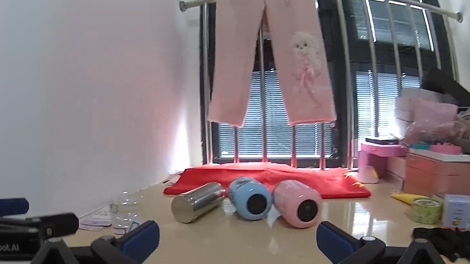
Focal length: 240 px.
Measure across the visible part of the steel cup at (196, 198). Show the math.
True size: about 6.0 cm
Edges: (192, 190), (203, 213)
Size in the image = sqrt((203 - 192)^2 + (213 - 190)^2) = 25 px
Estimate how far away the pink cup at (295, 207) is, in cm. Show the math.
True size: about 8.4 cm
Edges: (287, 222), (307, 185)
Size in the image = sqrt((307 - 287)^2 + (222 - 185)^2) = 42 px
Distance from the camera = focal length * true size / size in the image = 240 * 8.4 / 42 = 48.0 cm
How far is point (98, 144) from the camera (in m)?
0.615
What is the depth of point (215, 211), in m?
0.594
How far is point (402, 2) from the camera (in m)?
0.825
